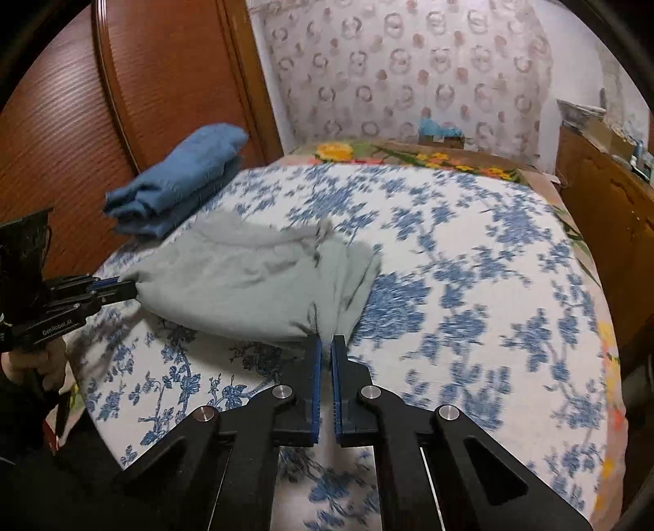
Prompt: At what distance from the camera does the spot at pixel 451,138 appear in inches?
Response: 54.1 inches

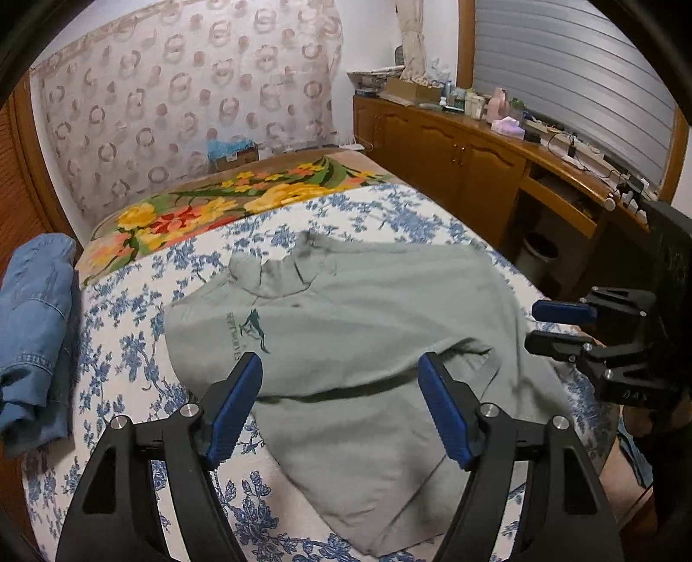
Prompt: At what distance from the camera does the spot at pixel 126,298 appear in inches?
Response: 9.6 inches

